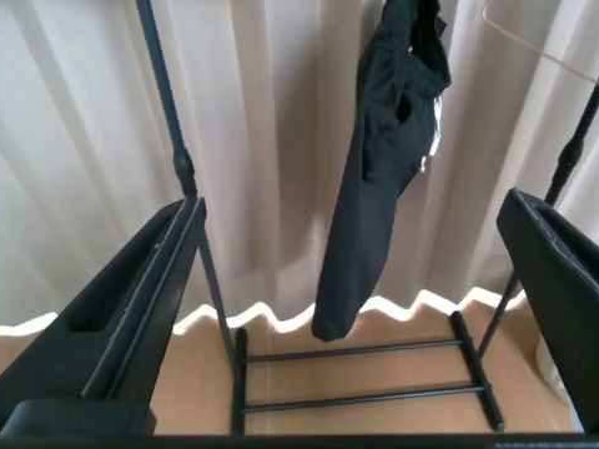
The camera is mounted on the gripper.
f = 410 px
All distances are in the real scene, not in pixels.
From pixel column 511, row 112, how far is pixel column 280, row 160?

55.7 cm

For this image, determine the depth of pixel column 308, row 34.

81.4 cm

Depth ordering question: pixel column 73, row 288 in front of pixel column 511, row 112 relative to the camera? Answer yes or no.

no

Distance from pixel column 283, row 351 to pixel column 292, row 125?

76.7 cm

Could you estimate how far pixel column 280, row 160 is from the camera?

99.1 cm

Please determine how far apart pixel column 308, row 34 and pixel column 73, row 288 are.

106.5 cm

